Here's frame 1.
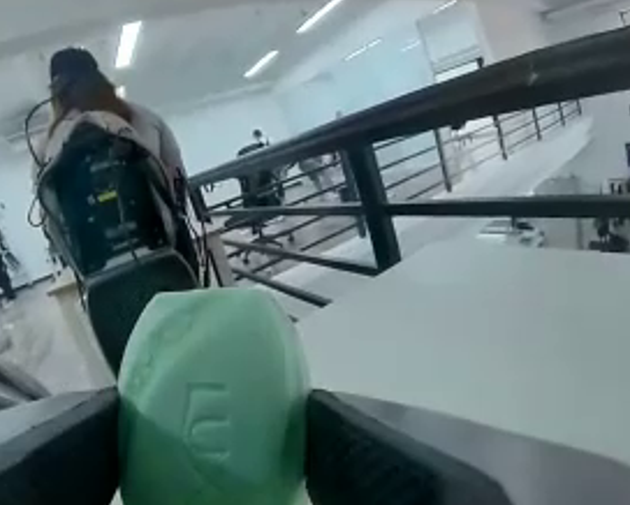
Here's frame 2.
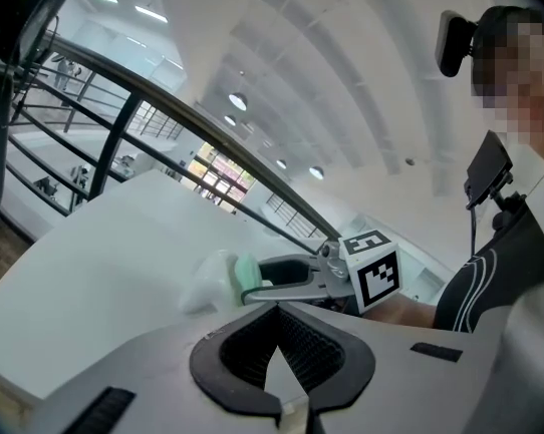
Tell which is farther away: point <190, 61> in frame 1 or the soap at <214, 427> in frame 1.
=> point <190, 61> in frame 1
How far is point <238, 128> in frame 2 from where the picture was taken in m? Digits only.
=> 5.96
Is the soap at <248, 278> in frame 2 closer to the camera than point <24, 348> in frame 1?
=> Yes
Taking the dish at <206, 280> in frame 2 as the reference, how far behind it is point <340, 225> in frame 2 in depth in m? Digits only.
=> 4.68
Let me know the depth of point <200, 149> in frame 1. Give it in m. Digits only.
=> 5.16
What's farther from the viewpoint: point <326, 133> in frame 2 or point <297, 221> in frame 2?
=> point <297, 221> in frame 2
